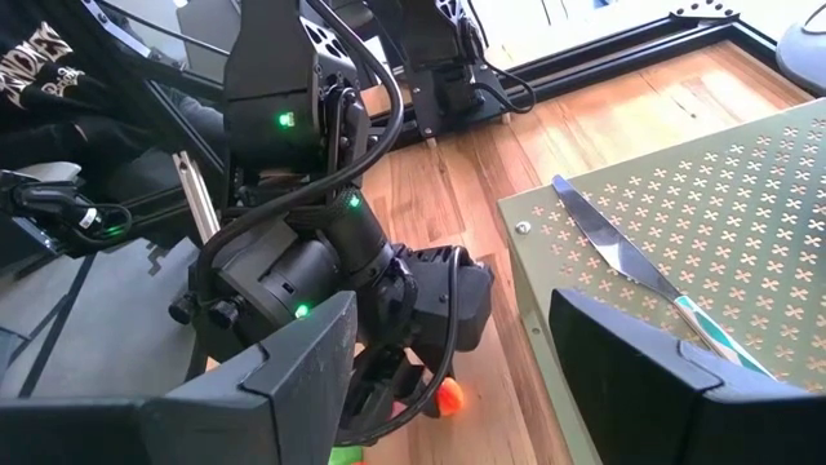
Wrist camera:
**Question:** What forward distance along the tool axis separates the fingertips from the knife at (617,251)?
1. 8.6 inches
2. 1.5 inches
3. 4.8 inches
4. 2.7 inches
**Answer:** 3

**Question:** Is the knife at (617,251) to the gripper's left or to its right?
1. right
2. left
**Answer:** 1

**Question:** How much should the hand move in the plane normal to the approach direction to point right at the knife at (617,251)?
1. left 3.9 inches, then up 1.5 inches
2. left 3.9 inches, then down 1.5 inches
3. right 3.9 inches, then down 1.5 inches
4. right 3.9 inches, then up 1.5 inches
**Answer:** 3

